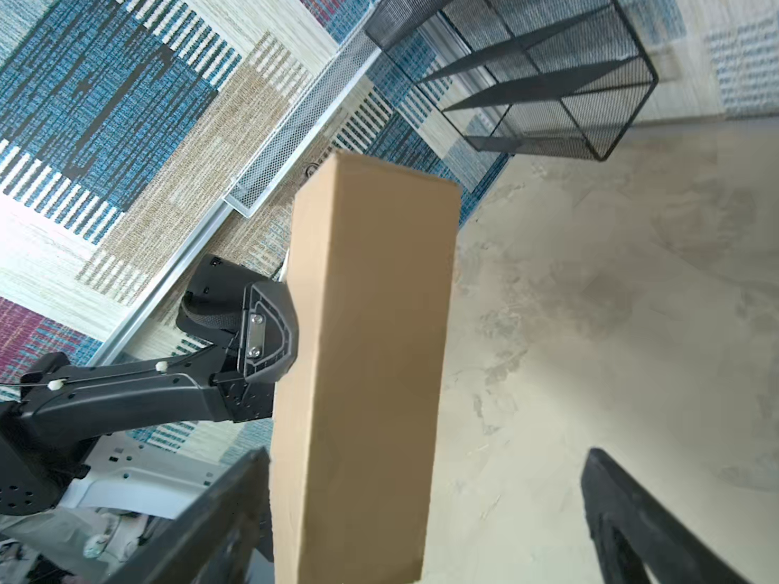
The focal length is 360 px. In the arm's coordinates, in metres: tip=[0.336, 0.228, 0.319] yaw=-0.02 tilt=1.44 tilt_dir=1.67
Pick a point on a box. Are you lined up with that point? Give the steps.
Box: pixel (366, 339)
Spot straight below the gripper: below the image
Gap right in the image ~ -0.014 m
Gap up in the image ~ 0.043 m
Image right, in the arm's axes = (cos(yaw), sin(yaw)) = (cos(-0.02), sin(-0.02)) = (1.000, -0.020)
Image up, in the arm's axes = (-sin(yaw), cos(yaw)) = (0.020, 1.000)
Move = gap right * image right + gap up * image up = -0.014 * (1.000, -0.020) + 0.043 * (0.020, 1.000) = (-0.013, 0.043) m
Target = tip + move = (0.336, 0.228) + (-0.013, 0.043) = (0.323, 0.271) m
Length of the move = sqrt((-0.013)**2 + 0.043**2) = 0.045 m
Lined up (within 0.02 m)? 0.045 >= 0.02, so no
